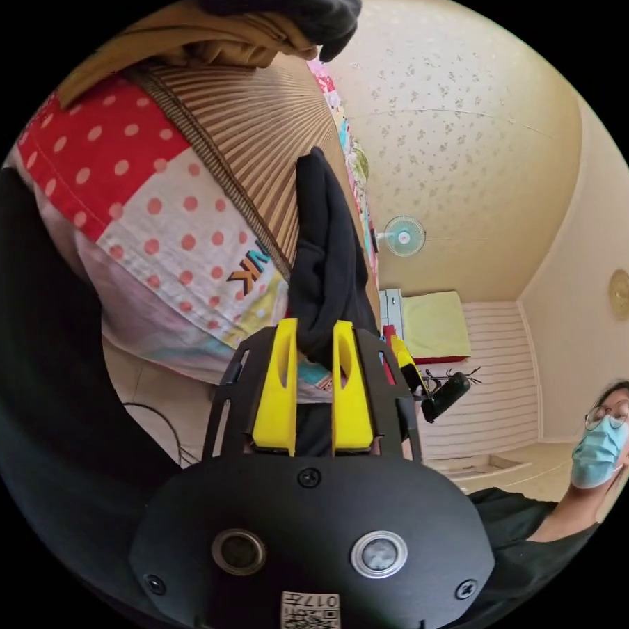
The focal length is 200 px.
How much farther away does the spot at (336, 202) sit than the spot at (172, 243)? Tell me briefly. 118 mm, approximately.
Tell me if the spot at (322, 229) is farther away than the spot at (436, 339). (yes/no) No.
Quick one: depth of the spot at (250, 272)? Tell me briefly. It's 153 mm away.
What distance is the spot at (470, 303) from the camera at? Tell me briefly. Somewhere near 2613 mm.
